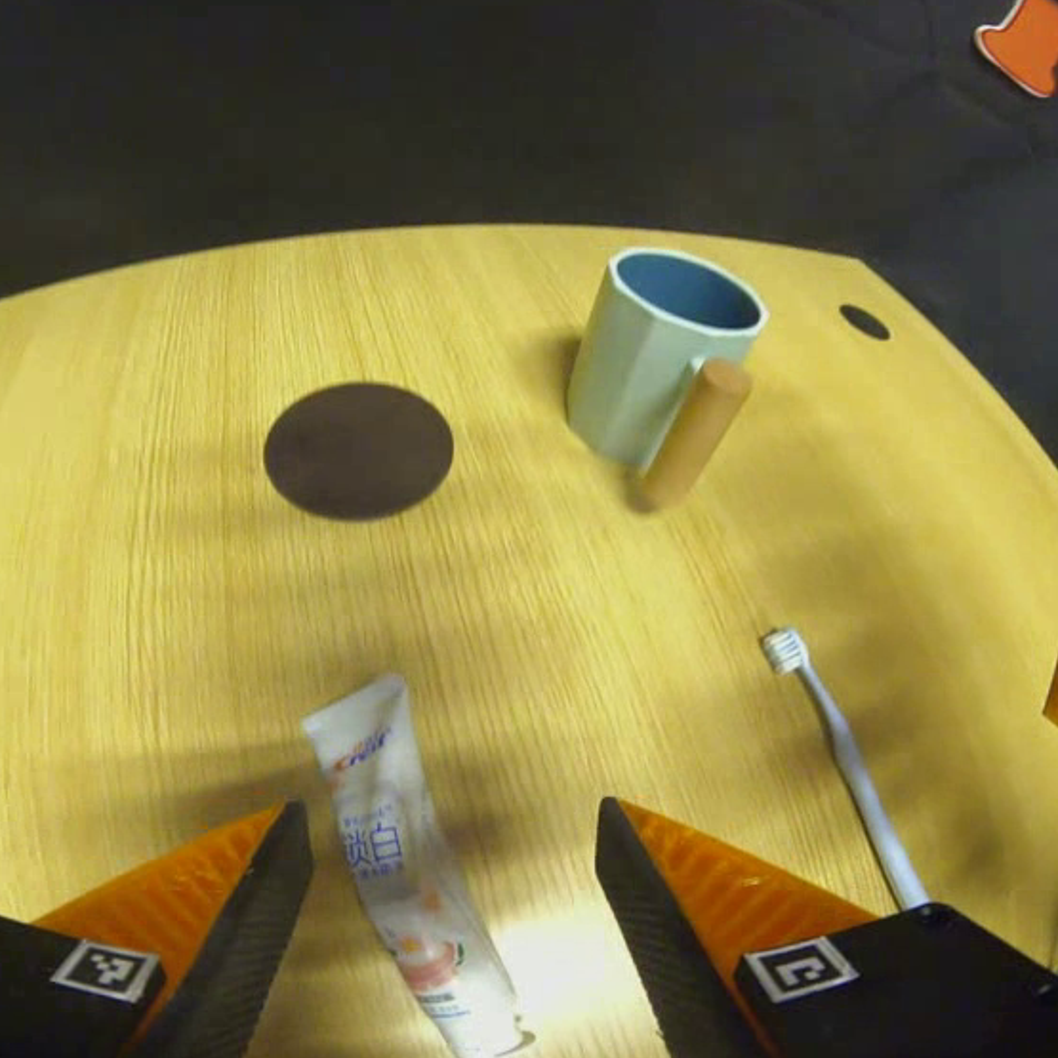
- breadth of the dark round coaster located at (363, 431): 8.1 centimeters.
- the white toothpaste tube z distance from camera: 14.9 centimeters.
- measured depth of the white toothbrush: 21.1 centimeters.
